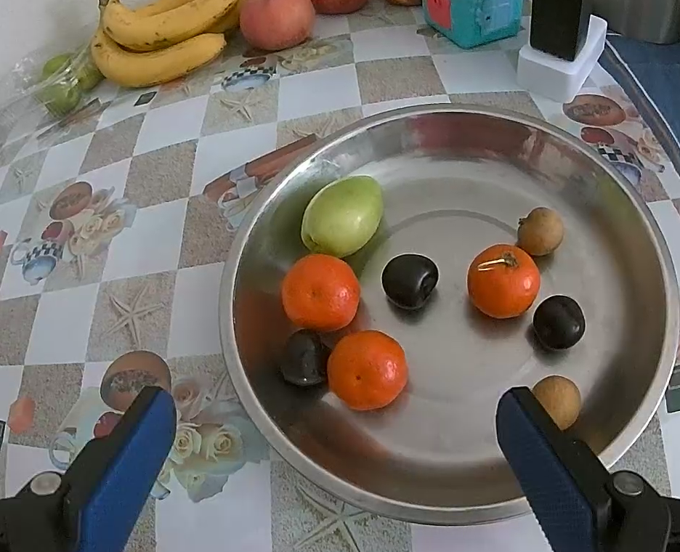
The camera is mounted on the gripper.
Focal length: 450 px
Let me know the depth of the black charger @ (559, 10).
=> ~0.247 m
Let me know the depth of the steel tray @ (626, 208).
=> ~0.211 m
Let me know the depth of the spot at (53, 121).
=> ~0.446 m
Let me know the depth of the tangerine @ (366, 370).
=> ~0.196 m
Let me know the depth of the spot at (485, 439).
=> ~0.196 m
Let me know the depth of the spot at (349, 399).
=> ~0.200 m
